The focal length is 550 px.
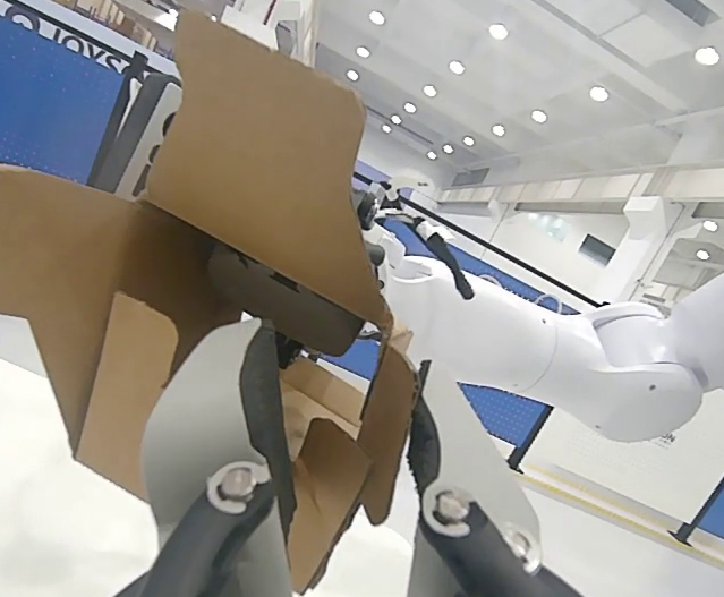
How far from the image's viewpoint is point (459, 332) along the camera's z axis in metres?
0.39

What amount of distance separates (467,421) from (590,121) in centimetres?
681.3

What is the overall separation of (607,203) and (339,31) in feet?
11.84

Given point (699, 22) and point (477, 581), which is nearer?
point (477, 581)

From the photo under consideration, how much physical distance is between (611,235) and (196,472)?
22.302ft

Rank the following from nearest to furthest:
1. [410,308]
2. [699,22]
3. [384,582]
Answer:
[410,308]
[384,582]
[699,22]

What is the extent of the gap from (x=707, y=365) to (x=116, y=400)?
0.48 metres

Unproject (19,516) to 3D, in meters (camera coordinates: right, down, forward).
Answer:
(-0.251, 0.157, 0.368)

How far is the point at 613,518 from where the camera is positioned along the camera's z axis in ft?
11.14

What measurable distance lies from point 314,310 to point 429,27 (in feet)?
20.95

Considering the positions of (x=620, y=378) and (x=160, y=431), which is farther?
(x=620, y=378)

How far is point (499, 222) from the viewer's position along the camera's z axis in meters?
6.46

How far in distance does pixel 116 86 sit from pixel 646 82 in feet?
14.32

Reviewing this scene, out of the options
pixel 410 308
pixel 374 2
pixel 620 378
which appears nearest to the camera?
pixel 410 308

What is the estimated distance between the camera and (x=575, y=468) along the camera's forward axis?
3641mm

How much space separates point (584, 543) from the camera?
2.74 meters

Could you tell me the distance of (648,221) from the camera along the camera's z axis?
217.78 inches

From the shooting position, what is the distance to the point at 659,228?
213.99 inches

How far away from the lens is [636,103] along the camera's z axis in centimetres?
546.1

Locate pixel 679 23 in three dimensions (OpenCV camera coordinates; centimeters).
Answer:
(234.8, -203.4, 423.5)

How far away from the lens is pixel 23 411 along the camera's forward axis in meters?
0.49

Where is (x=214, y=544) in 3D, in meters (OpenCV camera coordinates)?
(-0.021, 0.035, 0.074)

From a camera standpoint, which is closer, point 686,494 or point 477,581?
point 477,581
